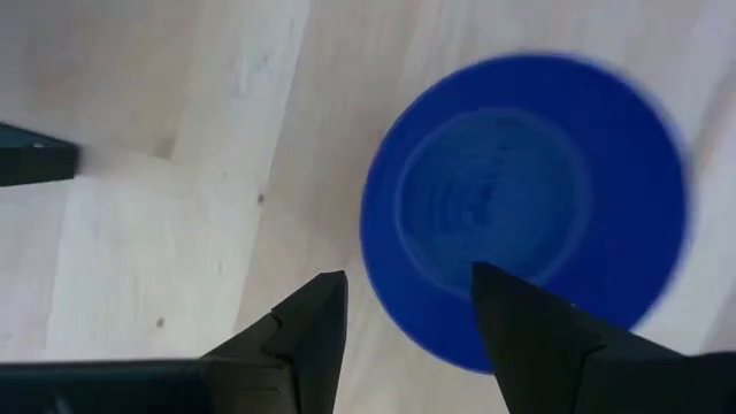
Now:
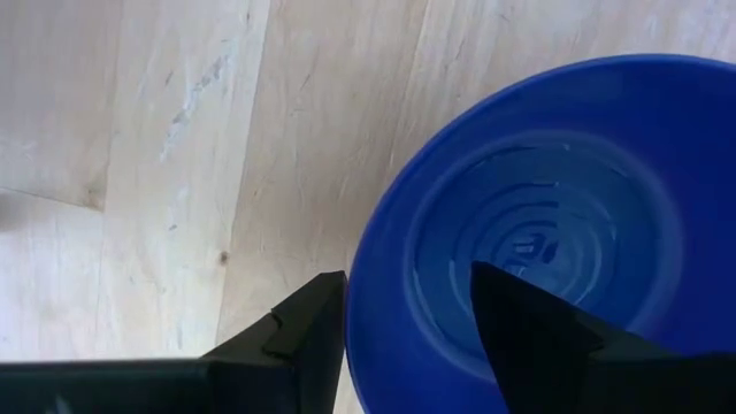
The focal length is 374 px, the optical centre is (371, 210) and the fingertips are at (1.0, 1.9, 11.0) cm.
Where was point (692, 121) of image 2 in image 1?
[586, 103]
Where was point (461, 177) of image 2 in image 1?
[432, 147]
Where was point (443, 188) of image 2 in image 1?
[419, 156]
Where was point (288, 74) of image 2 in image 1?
[317, 64]
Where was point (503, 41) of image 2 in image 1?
[467, 47]
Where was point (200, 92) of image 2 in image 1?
[254, 76]
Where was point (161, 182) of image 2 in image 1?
[218, 140]
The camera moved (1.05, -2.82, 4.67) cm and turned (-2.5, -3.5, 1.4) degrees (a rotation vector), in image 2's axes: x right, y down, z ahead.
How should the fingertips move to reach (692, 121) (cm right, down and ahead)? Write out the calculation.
Match in image 1: (586, 103)
Lens distortion: small
Without the rotation = (586, 103) rotated by (2.5, 3.5, -1.4) degrees = (618, 75)
Parallax in x = 618 - 692 = -74 px
Pixels from centre = 618 - 371 = 247 px
Depth = (focal length * move right - pixels from centre * move ahead) / parallax = (374 * 1.05 - 247 * 4.67) / (-74) = (392.7 - 1153.49) / (-74) = -760.79 / (-74) = 10.3 cm
Right of the camera: about 9.0 cm
Down from the camera: about -2.5 cm
From the fingertips = (right, down, depth) - fingertips = (9.0, -2.5, 10.3) - (1.0, 1.9, 11.0) = (8.0, -4.4, -0.7) cm
Would the fingertips close on that exact spot? no
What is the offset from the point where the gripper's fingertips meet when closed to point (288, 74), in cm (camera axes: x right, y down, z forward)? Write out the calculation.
Match in image 1: (317, 64)
Lens distortion: small
Without the rotation = (317, 64) rotated by (2.5, 3.5, -1.4) degrees = (336, 47)
Parallax in x = 336 - 288 = 48 px
Pixels from centre = 336 - 371 = -35 px
Depth = (focal length * move right - pixels from centre * move ahead) / parallax = (374 * 1.05 - (-35) * 4.67) / 48 = (392.7 - (-163.45)) / 48 = 556.15 / 48 = 11.6 cm
Right of the camera = (x - centre x) * depth / focal length = (288 - 371) * 11.6 / 374 = -2.6 cm
Down from the camera = (y - centre y) * depth / focal length = (74 - 210) * 11.6 / 374 = -4.2 cm
From the fingertips = (right, down, depth) - fingertips = (-2.6, -4.2, 11.6) - (1.0, 1.9, 11.0) = (-3.6, -6.1, 0.6) cm
Would the fingertips close on that exact spot? no
